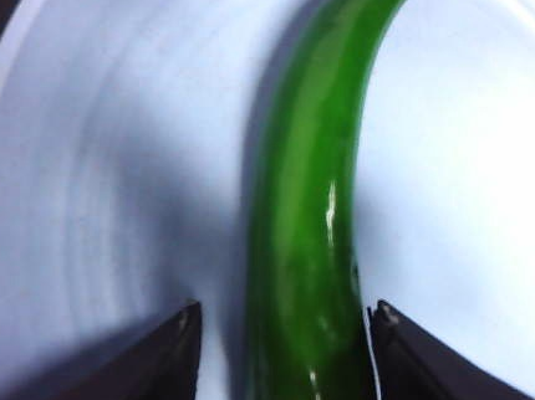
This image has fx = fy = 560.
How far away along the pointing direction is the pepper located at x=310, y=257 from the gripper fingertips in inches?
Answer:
The pepper located at x=310, y=257 is 0.4 inches ahead.
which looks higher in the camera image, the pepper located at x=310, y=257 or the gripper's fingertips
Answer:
In the camera image, the pepper located at x=310, y=257 appears higher than the gripper's fingertips.
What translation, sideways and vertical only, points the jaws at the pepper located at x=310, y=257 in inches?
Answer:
Roughly 0.2 inches to the right and 0.6 inches up.
